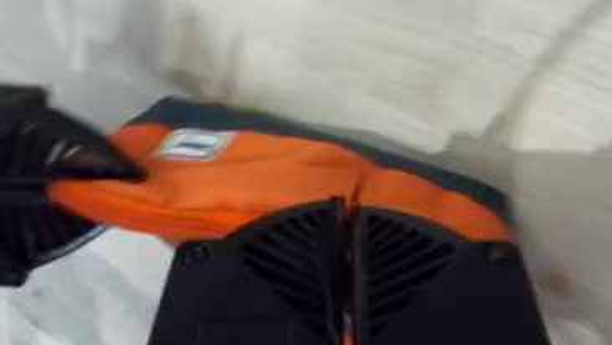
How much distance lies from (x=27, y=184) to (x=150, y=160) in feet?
0.177

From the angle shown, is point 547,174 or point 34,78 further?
point 34,78

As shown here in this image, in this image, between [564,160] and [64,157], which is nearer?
[564,160]

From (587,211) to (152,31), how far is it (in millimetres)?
258

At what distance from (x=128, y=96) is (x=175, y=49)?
0.049 metres

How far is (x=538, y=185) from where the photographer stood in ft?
0.874

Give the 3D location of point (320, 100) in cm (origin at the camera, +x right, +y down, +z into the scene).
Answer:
(0.8, -3.7, 31.6)

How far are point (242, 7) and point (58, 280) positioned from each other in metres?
0.254

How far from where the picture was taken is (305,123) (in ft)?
1.062

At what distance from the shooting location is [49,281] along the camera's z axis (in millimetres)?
464

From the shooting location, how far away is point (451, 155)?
0.934ft

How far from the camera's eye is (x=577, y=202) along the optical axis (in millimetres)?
259

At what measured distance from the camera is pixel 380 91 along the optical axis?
298 millimetres

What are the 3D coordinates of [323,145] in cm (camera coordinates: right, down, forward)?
(0.8, -1.2, 27.1)

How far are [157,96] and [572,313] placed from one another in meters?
0.257

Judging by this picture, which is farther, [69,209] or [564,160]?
[69,209]

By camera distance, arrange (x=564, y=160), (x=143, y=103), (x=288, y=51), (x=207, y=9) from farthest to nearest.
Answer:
(x=143, y=103)
(x=207, y=9)
(x=288, y=51)
(x=564, y=160)

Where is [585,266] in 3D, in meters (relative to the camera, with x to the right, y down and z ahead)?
(0.122, 0.041, 0.262)

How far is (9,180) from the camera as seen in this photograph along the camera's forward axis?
0.283 meters

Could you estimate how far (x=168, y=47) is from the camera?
36.2 cm

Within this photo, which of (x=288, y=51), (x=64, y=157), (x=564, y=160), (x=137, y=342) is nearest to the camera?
(x=564, y=160)

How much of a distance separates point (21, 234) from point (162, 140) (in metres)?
0.077

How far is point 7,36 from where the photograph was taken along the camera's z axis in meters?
0.436
